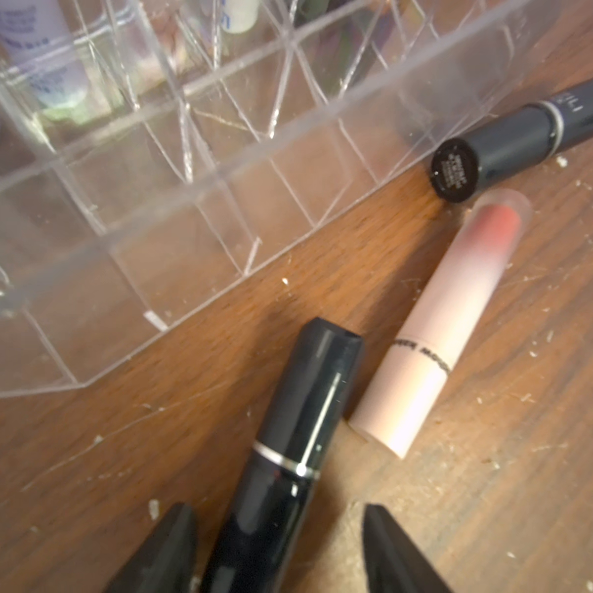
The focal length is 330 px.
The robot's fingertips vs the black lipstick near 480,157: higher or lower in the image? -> lower
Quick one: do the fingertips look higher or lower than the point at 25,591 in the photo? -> higher
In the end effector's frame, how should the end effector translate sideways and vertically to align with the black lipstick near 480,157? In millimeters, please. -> right by 72, up by 83
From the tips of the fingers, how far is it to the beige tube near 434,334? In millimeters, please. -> 69
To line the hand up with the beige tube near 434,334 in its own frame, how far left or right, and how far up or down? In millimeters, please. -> right by 50, up by 37
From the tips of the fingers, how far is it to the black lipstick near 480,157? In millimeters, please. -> 129
